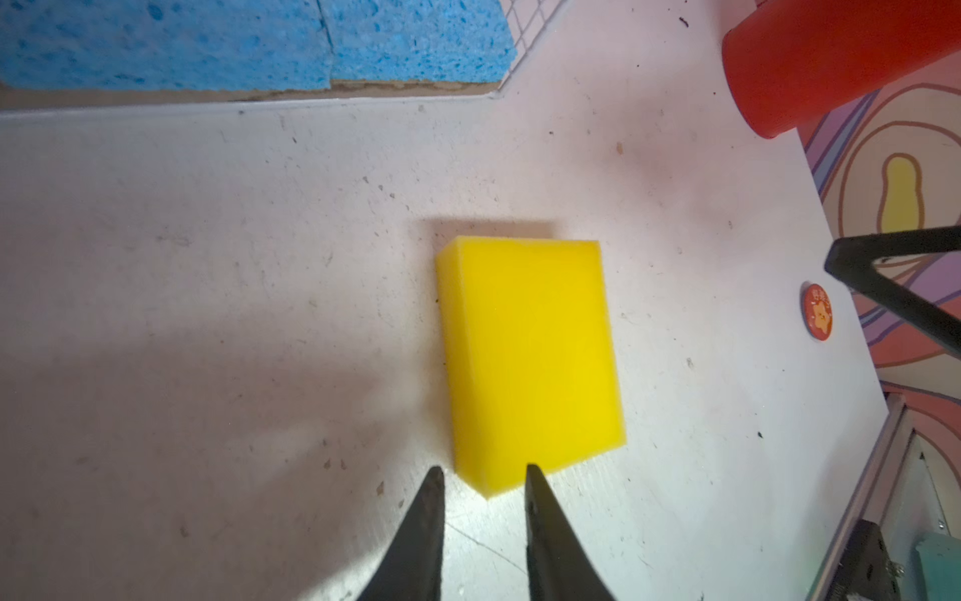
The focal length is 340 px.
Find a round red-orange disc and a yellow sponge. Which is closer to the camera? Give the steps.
Round red-orange disc: pixel (816, 303), depth ~ 30.9 cm
Yellow sponge: pixel (532, 374), depth ~ 12.6 cm
Depths: 12.6 < 30.9
Closer to the camera: yellow sponge
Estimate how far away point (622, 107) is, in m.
0.223
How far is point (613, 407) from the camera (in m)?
0.144
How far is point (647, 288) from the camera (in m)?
0.207
